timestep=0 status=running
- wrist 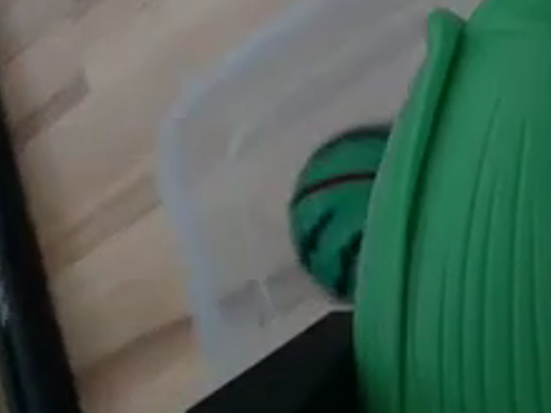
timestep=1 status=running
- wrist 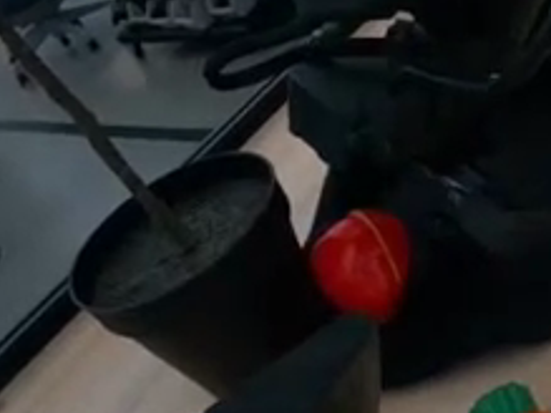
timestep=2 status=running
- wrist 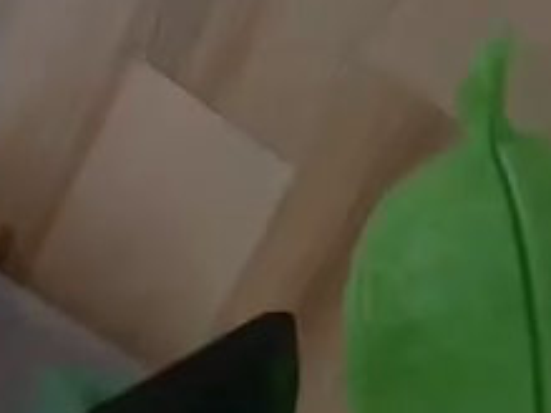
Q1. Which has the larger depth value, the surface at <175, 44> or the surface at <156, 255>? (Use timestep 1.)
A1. The surface at <175, 44>.

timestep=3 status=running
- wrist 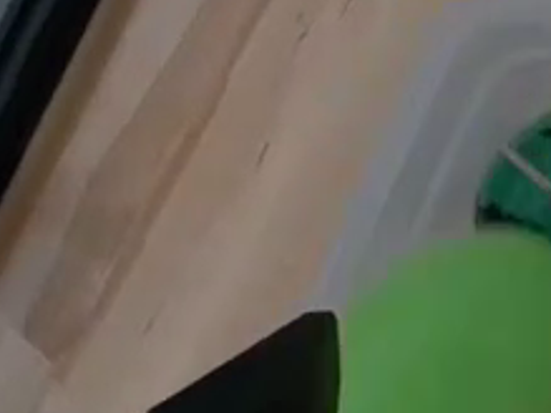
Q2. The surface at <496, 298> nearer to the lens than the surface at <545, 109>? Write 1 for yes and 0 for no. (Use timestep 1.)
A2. 1

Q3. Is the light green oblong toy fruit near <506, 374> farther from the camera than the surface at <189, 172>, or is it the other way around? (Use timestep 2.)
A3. The surface at <189, 172>.

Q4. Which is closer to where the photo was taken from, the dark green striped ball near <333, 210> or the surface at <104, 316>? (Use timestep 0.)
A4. The dark green striped ball near <333, 210>.

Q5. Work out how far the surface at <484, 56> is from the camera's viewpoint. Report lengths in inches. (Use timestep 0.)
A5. 3.6 in.

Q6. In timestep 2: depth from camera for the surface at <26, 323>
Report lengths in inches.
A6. 7.0 in.

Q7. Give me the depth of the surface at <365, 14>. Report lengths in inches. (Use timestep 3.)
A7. 10.9 in.

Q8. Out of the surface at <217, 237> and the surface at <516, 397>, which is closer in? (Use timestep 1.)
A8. The surface at <516, 397>.

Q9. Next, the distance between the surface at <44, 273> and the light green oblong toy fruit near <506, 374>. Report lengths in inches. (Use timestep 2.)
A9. 4.4 in.

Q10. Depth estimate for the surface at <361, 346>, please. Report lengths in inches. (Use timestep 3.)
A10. 7.3 in.

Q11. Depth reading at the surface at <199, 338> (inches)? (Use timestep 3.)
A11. 12.1 in.

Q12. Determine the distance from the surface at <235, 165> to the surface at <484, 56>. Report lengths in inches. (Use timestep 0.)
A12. 10.6 in.

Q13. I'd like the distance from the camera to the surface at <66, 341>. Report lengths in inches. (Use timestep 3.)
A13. 13.3 in.

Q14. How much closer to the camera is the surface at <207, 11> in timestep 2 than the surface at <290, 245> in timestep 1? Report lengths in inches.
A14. 11.6 in.

